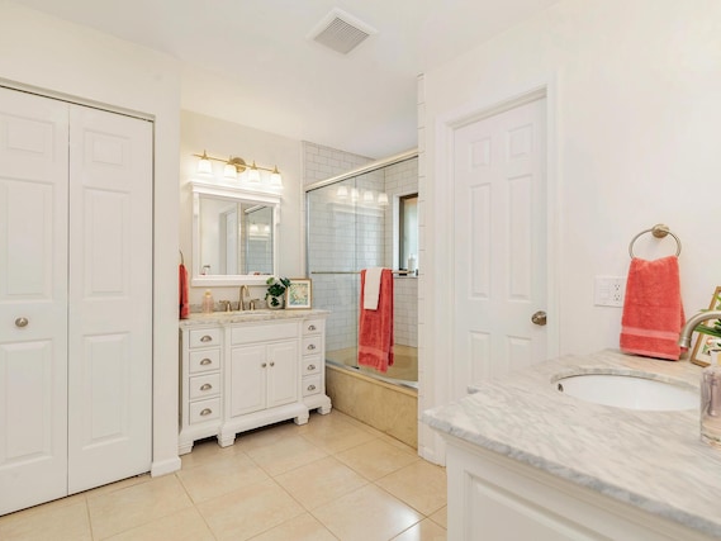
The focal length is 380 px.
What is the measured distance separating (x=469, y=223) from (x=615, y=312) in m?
0.89

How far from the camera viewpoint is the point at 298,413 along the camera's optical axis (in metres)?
3.00

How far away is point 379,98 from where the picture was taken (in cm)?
281

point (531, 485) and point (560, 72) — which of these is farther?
point (560, 72)

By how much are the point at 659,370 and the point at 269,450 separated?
2.26 metres

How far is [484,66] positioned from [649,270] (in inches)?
54.1

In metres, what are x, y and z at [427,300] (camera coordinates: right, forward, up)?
(0.42, 2.38, -0.19)

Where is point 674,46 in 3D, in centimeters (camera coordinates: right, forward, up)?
(122, 143, 87)

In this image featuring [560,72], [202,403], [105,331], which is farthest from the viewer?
[202,403]

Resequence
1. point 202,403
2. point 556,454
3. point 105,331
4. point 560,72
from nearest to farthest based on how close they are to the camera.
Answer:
1. point 556,454
2. point 560,72
3. point 105,331
4. point 202,403

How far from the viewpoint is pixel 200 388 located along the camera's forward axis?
2.61m

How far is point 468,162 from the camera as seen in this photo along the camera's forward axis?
222 cm

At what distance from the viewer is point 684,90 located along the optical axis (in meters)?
1.41

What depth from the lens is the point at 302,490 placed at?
2.08 meters

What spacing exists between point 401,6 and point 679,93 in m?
1.26

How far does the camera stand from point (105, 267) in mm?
2149

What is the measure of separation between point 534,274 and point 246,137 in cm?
268

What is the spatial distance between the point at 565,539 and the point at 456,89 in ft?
7.23

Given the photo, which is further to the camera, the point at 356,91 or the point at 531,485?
the point at 356,91

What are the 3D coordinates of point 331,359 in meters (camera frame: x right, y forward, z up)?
(-0.26, 3.53, -0.81)

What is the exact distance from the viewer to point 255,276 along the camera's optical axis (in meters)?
3.39

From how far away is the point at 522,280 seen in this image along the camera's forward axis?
1.97m

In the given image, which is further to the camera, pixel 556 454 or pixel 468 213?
pixel 468 213
